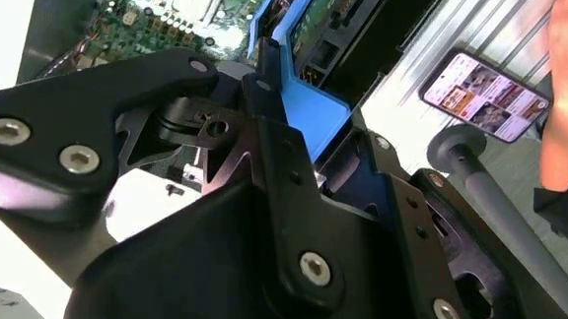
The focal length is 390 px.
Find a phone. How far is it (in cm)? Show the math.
Location: (469, 90)
Edges: (471, 123), (499, 70)
Size in the image = √((499 − 471)² + (123 − 70)²) = 60 px
Real size ≈ 7.7 cm
Depth = focal length × real size / size in the image = 390 × 7.7 / 60 = 50.0 cm
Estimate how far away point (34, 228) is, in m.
0.064
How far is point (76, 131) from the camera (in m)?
0.072
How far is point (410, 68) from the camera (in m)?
0.483
